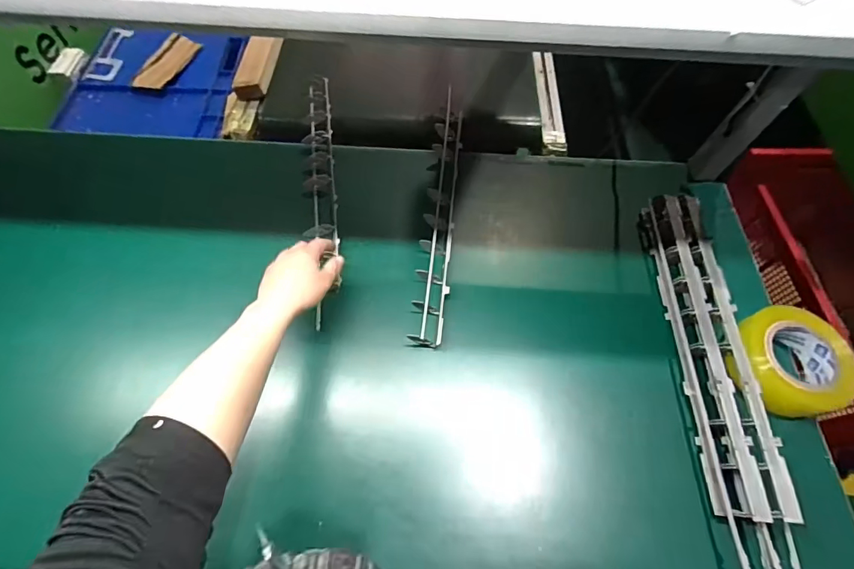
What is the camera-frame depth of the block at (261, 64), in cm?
79.8
